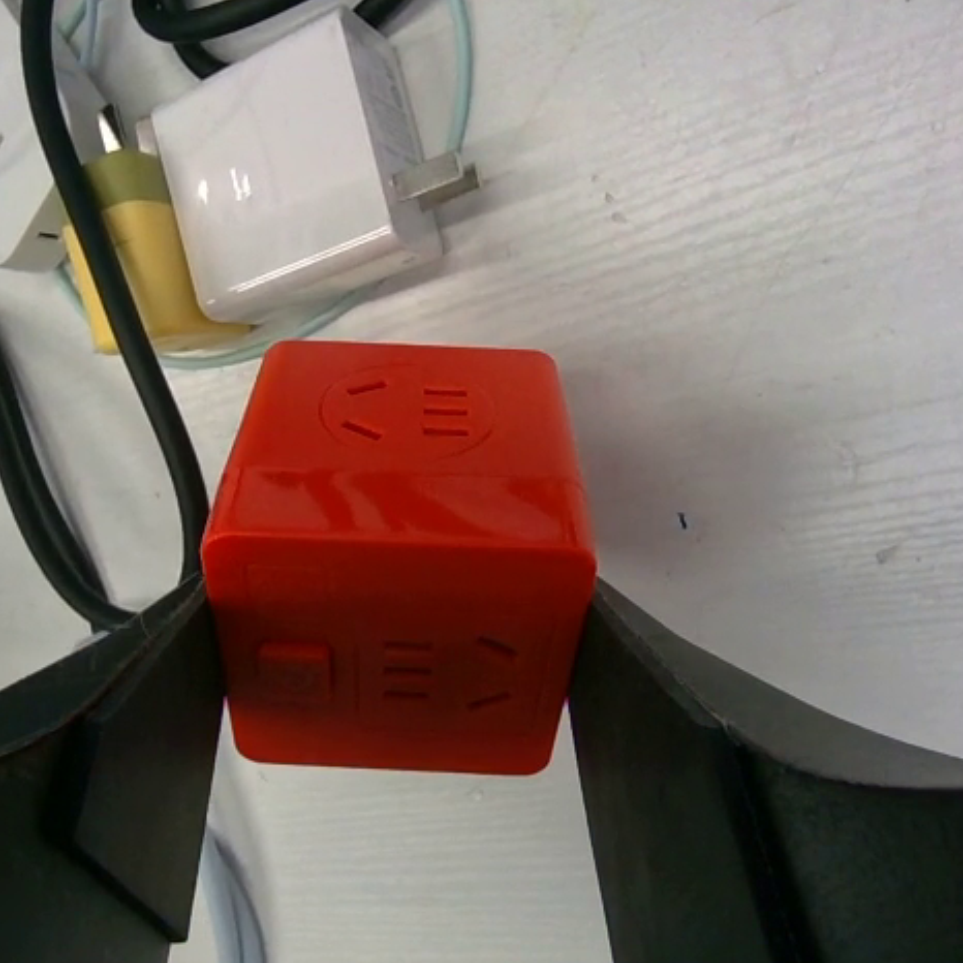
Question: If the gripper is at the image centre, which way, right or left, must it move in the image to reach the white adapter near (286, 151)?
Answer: Left.

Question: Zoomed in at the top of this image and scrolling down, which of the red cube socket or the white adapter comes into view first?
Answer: The white adapter.

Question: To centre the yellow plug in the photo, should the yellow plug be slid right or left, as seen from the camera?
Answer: Right.

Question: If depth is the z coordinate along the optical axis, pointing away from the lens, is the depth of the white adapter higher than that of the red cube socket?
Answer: Yes.

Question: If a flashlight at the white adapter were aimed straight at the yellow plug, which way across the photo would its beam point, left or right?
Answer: Left.

